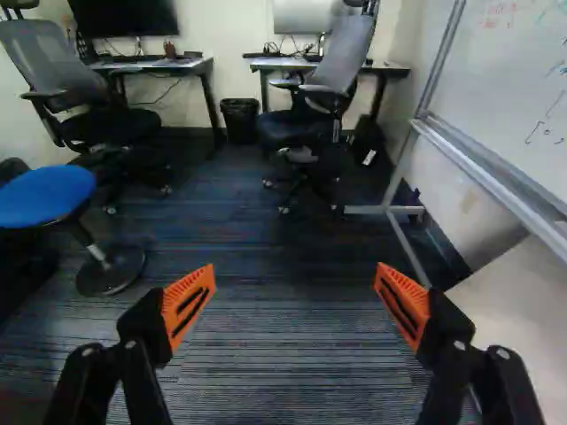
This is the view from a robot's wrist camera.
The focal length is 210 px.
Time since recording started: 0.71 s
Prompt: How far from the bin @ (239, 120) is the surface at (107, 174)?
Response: 1.2 meters

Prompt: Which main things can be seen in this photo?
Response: Office chairs, desks, monitors, stool, bin, whiteboard

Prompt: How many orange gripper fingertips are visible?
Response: Two fingertips

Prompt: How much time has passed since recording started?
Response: 0.71 s have passed since recording started.

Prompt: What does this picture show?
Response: An office with dark carpet, desks, wheeled chairs, a stool and a whiteboard, seen past two orange-tipped gripper fingers.

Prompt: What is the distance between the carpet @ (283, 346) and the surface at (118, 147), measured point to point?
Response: 1.5 meters

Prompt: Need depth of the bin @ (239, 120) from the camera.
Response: 2.1 meters

